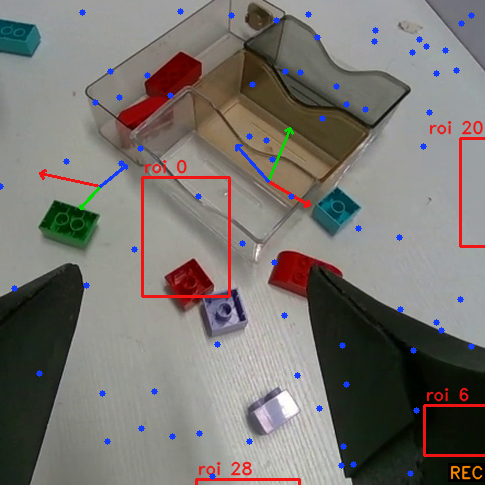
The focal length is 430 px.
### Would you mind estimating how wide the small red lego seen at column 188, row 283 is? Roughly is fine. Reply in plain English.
Best guess: 4 cm.

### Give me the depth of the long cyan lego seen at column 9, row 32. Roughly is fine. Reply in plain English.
About 51 cm.

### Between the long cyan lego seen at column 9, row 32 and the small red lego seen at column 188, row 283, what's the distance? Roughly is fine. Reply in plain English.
It's about 38 cm.

